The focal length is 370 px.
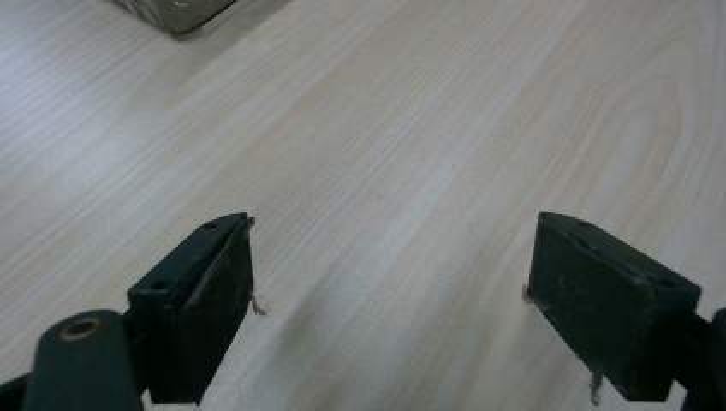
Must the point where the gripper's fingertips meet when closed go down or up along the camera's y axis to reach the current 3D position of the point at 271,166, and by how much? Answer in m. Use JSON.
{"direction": "up", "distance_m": 0.024}

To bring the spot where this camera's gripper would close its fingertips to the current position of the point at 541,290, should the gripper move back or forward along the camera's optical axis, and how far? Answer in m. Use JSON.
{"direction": "back", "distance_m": 0.022}

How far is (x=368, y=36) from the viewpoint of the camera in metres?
0.192

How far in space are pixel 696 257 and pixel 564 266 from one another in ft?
0.255

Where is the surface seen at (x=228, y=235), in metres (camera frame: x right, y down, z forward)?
(-0.031, 0.007, 0.085)

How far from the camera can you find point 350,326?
0.122 m

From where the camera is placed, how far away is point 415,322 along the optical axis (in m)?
0.121

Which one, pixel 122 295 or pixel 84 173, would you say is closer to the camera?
pixel 122 295

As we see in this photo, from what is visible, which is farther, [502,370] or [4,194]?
[4,194]

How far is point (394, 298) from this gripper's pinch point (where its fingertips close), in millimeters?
27

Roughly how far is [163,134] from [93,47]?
0.298 feet

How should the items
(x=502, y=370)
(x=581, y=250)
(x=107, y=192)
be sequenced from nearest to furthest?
(x=581, y=250) → (x=502, y=370) → (x=107, y=192)

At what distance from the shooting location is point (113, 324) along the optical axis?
2.41 inches

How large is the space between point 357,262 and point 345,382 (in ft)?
0.128

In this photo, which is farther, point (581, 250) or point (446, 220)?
point (446, 220)

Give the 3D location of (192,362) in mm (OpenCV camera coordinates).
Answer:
(-31, 28, 66)

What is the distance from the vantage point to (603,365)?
0.234ft

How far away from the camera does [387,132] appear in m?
0.160

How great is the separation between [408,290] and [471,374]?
32mm

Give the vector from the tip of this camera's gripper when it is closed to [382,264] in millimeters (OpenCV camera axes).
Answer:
(-3, 13, 18)

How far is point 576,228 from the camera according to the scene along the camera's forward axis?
83 millimetres

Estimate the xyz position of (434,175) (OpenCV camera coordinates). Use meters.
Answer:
(0.028, -0.012, 0.148)

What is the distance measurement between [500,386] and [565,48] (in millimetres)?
155

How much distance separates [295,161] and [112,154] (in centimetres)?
8.6

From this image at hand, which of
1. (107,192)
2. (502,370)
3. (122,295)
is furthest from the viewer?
(107,192)

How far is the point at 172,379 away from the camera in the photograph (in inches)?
2.57

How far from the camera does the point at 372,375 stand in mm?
114
